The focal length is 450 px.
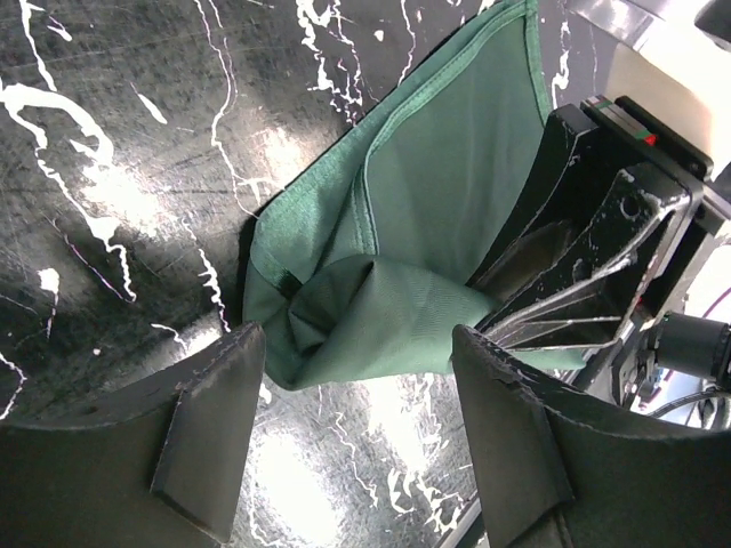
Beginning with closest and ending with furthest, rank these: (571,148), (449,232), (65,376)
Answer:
(65,376), (571,148), (449,232)

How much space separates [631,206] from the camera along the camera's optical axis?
0.515 ft

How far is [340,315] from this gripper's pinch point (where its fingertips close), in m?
0.024

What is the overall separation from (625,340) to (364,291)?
39.0 centimetres

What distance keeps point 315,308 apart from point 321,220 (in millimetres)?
37

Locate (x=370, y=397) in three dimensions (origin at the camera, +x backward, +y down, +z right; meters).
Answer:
(-0.223, 0.060, 0.002)

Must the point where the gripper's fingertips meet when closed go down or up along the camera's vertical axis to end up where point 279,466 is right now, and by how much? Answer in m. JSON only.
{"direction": "down", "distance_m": 0.063}

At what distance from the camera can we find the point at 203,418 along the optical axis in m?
0.091

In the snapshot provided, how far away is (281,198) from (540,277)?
11.7 cm

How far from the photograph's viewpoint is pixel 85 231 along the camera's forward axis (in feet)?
0.430

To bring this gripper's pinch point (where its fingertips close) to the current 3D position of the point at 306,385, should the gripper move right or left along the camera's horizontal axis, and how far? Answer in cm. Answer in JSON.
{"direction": "left", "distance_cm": 2.2}

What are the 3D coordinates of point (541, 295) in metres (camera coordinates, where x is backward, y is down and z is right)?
(-0.196, 0.007, 0.077)

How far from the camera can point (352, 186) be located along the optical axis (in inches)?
7.56

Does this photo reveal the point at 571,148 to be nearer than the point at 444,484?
Yes

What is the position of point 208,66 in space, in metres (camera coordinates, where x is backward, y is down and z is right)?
(-0.146, -0.070, -0.052)

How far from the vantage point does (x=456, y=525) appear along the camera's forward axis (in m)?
0.299

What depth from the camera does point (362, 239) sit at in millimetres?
200

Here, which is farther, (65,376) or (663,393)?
(663,393)

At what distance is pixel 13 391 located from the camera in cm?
12.6

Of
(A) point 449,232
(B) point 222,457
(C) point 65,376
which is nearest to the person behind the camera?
(B) point 222,457

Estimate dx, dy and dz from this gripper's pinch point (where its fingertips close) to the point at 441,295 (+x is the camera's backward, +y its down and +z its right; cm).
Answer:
(-4.2, -1.2, 3.4)

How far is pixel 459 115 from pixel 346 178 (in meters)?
0.082

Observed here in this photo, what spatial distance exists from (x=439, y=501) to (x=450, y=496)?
0.012m

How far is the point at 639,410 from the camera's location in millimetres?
497

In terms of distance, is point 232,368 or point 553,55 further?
point 553,55

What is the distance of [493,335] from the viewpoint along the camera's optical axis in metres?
0.212

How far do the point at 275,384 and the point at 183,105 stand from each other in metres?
0.111
